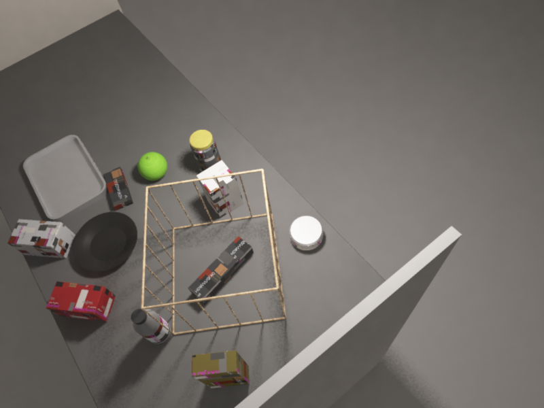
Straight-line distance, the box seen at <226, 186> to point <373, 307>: 0.548 m.
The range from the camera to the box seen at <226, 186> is 1.066 m.
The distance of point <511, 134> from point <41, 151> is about 1.974 m.
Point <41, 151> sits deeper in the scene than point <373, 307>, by 0.685 m.
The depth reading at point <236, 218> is 1.144 m.
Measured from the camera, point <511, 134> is 2.029 m away.
